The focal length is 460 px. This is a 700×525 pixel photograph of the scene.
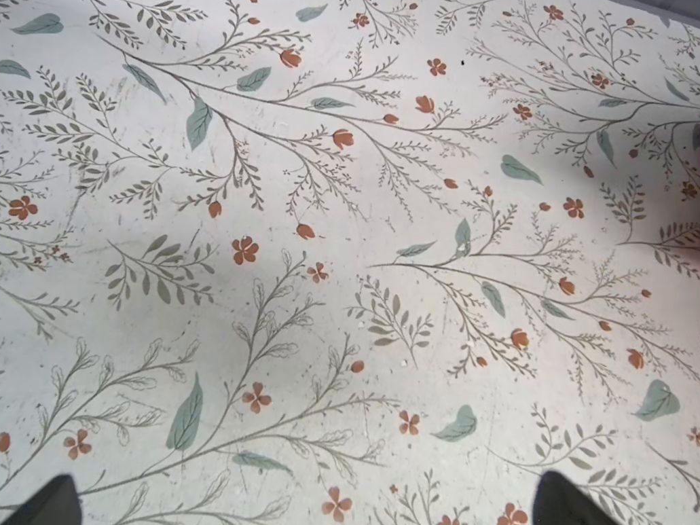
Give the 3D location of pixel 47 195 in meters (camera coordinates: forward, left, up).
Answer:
(0.249, 0.177, 0.037)

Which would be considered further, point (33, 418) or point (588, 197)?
point (588, 197)

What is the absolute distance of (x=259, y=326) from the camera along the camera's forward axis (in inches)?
10.01

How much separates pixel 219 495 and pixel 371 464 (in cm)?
7.8

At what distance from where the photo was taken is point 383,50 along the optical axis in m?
0.357

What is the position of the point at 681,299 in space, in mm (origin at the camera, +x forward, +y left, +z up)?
(336, -222, -23)

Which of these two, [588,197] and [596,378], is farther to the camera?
[588,197]

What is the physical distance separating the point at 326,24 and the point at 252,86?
87mm

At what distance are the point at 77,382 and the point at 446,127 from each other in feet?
0.933

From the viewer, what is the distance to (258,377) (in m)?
0.245

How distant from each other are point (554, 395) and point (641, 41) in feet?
1.111

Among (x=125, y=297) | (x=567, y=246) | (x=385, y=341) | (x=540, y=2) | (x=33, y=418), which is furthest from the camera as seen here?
(x=540, y=2)

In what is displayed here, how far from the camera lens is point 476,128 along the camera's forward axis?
35.1 cm

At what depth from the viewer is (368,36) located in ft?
1.179

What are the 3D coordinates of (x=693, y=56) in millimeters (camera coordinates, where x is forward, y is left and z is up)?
(448, -314, 179)

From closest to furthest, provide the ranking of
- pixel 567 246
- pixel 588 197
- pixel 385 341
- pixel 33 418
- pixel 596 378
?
1. pixel 33 418
2. pixel 385 341
3. pixel 596 378
4. pixel 567 246
5. pixel 588 197

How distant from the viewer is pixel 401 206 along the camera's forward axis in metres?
0.308

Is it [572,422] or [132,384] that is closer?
[132,384]

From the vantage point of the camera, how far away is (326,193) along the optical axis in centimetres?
29.7

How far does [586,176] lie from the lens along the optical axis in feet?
1.174

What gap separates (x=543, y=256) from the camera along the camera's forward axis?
321mm

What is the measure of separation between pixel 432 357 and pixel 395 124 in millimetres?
157

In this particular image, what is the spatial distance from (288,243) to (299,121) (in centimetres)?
8.9
